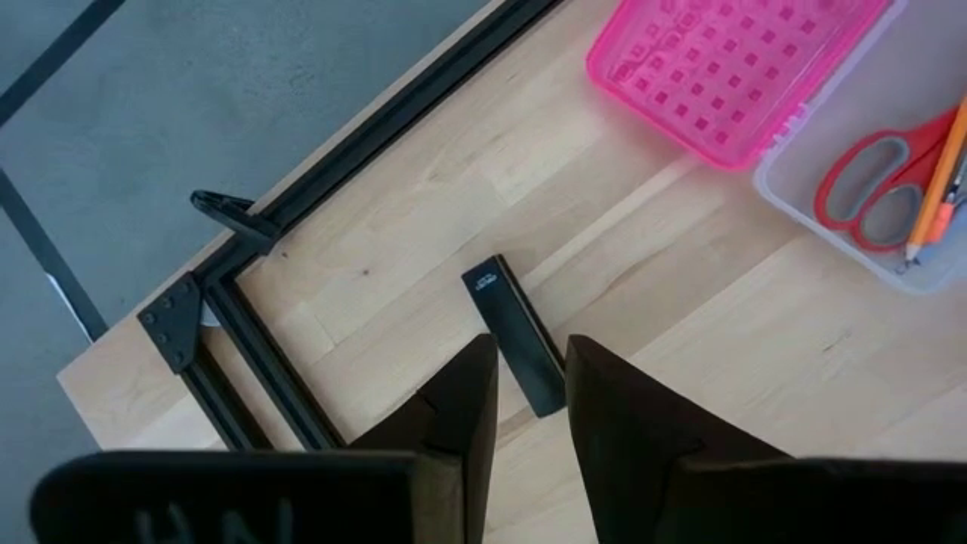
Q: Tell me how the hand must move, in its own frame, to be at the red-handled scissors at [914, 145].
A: Right 28 centimeters, up 3 centimeters, forward 24 centimeters.
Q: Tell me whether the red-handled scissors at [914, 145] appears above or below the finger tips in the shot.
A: Above.
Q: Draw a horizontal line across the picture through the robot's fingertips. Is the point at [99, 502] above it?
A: No.
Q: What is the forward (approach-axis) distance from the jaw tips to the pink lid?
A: Roughly 29 centimeters.
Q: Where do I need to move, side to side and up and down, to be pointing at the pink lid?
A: Right 15 centimeters, up 8 centimeters.
